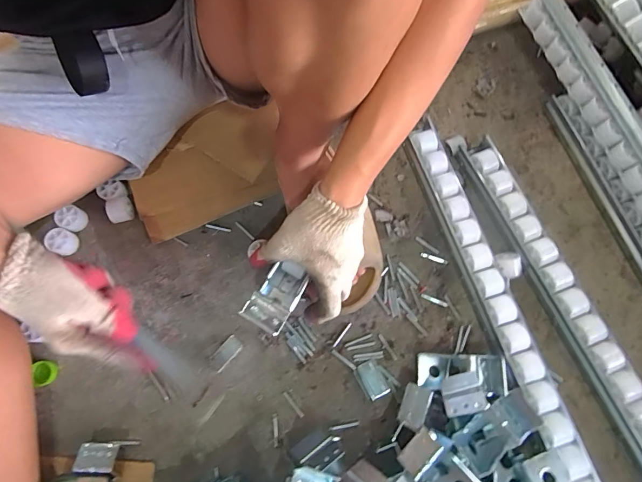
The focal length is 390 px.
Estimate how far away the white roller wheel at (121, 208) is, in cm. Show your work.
Edges: (106, 213), (133, 206)
Actual size ≈ 4.1 cm
Size in pixels = √((133 - 106)² + (213 - 206)²) = 28 px
Depth = focal length · actual size / size in pixels = 390 · 4.1 / 28 = 57.1 cm
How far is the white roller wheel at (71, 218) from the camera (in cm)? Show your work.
Edges: (53, 218), (88, 218)
Actual size ≈ 5.2 cm
Size in pixels = 88 - 53 = 35 px
Depth = focal length · actual size / size in pixels = 390 · 5.2 / 35 = 57.9 cm
